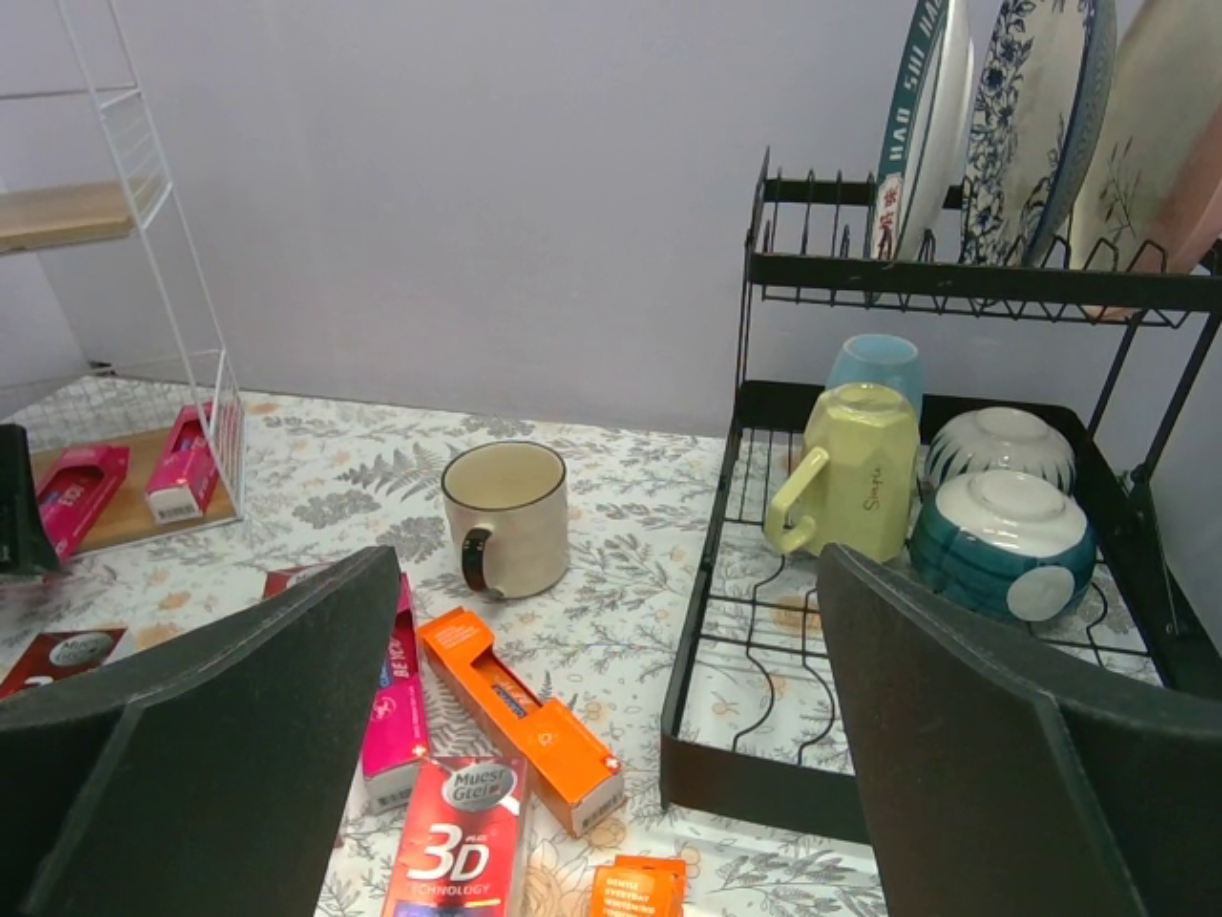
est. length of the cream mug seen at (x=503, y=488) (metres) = 0.12
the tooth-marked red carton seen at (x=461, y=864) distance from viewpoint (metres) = 0.34
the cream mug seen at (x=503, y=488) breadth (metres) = 0.08
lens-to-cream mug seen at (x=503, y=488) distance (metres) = 0.56
